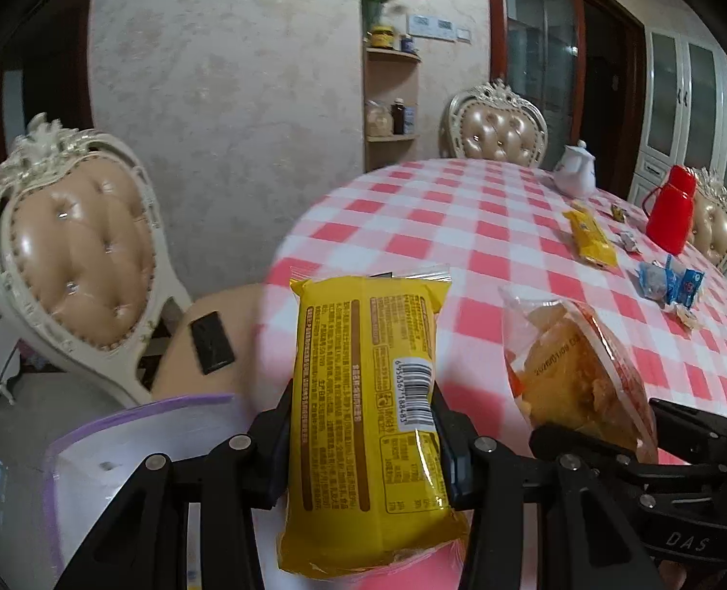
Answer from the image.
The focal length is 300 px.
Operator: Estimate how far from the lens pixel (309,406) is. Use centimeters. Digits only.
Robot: 8.9
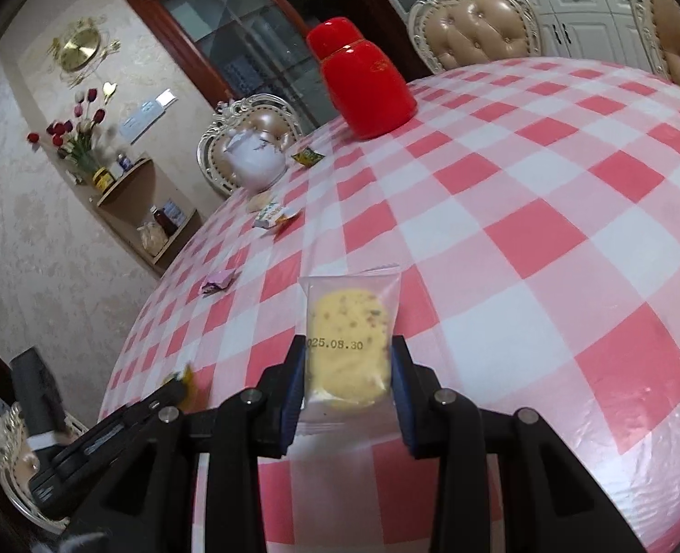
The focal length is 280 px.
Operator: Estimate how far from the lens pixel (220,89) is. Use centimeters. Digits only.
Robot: 113.5
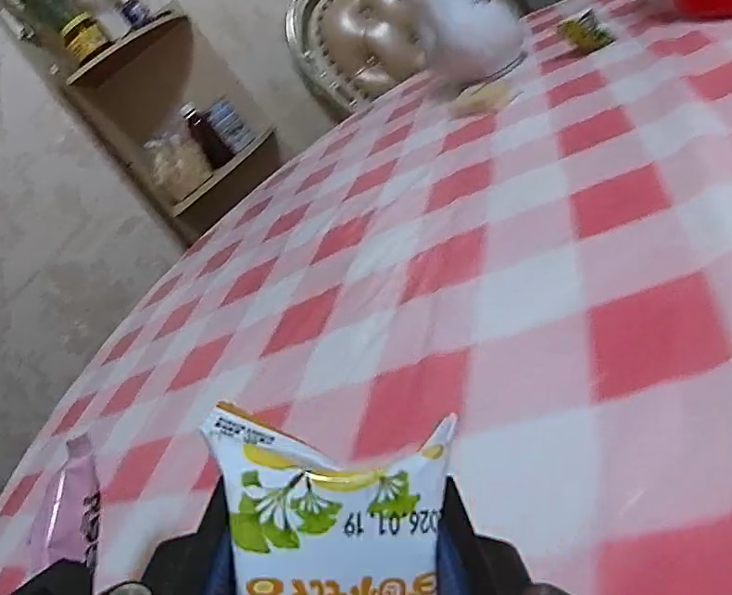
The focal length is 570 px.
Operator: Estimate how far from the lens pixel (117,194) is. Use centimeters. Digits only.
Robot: 101.2
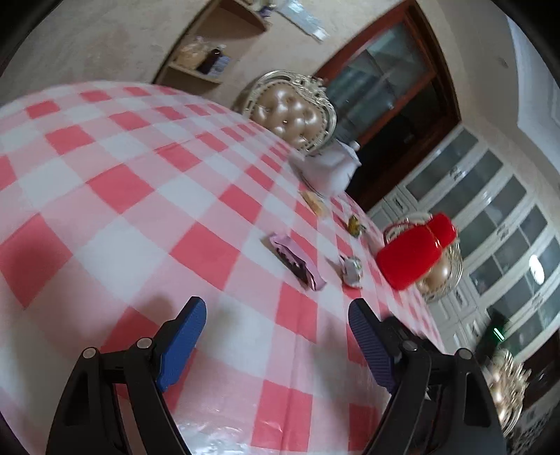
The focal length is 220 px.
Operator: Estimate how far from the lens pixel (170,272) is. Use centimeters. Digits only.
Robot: 15.0
